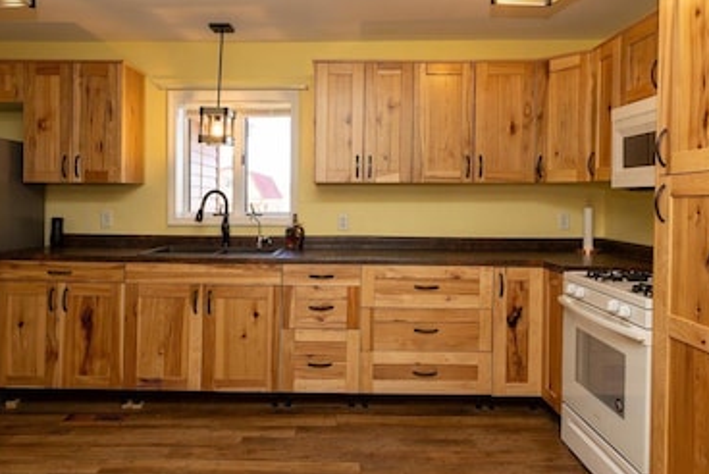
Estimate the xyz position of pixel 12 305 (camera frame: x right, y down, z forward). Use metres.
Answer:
(-1.96, 0.39, 4.18)

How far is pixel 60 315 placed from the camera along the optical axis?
418cm

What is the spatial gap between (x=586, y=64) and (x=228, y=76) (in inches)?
88.5

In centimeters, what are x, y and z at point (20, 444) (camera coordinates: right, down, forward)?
(-163, 101, 353)

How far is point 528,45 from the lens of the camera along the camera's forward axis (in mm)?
4757

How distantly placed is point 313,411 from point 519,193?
1964 millimetres

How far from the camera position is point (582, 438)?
326 centimetres

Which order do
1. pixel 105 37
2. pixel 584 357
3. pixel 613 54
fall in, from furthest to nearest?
pixel 105 37
pixel 613 54
pixel 584 357

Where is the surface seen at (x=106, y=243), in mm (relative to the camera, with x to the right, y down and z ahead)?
(-1647, 48, 4870)

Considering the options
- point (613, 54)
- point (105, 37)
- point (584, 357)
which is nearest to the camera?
point (584, 357)

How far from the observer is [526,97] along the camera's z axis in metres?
4.50

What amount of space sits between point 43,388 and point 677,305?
343cm

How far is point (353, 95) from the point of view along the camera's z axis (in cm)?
453

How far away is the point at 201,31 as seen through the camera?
4565mm

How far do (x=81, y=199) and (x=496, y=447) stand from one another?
3.12 meters

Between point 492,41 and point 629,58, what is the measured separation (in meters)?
1.12

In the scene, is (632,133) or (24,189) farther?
(24,189)

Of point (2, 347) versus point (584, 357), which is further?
point (2, 347)

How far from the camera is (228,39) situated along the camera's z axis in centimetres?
477

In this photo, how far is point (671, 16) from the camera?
2.45m

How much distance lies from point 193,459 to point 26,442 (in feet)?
2.96

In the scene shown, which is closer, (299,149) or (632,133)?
(632,133)

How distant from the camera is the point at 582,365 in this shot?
3325 mm
